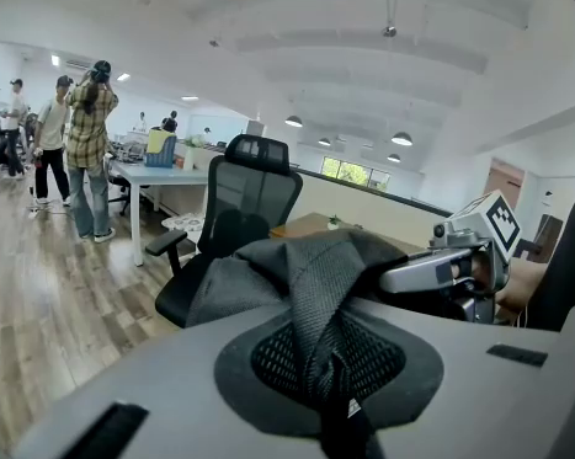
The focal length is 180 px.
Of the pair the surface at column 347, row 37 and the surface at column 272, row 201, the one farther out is the surface at column 347, row 37.
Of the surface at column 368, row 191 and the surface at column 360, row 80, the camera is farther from the surface at column 360, row 80.
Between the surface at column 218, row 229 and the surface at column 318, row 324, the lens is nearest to the surface at column 318, row 324.
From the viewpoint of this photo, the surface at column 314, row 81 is 373 cm away.
